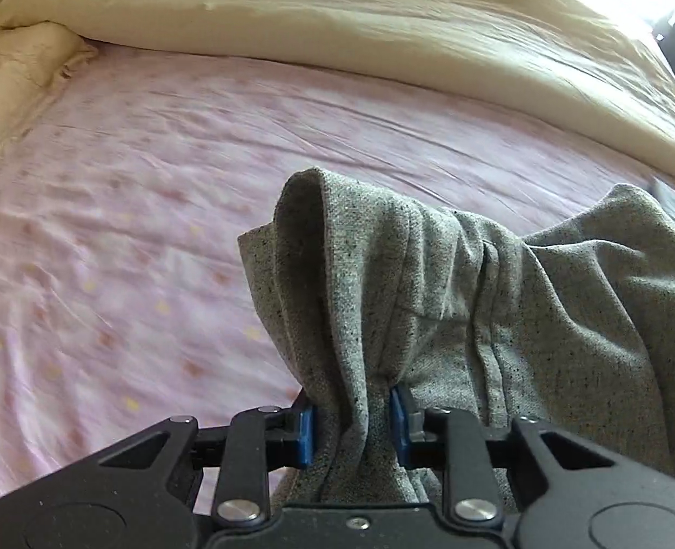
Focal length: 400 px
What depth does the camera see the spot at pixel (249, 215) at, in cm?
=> 38.7 cm.
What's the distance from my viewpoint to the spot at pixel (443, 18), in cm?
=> 67.3 cm.
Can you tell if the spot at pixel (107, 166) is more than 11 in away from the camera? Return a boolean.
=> True
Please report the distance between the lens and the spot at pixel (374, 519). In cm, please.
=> 5.8 cm.
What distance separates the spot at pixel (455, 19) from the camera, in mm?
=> 685 mm.
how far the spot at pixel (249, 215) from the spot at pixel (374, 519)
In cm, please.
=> 35.5 cm.
